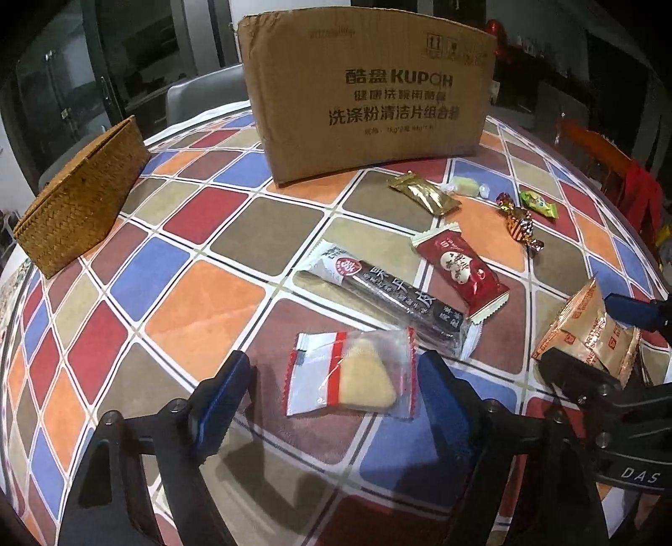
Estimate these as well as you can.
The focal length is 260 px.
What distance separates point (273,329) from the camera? 13.4 cm
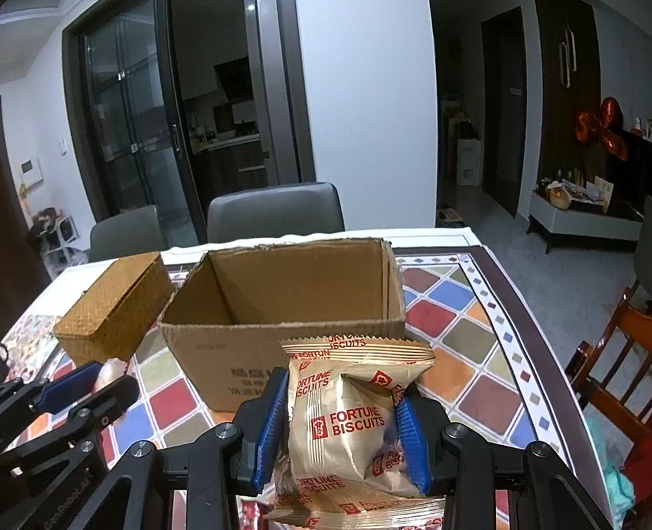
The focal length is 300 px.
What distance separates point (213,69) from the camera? 283.5 cm
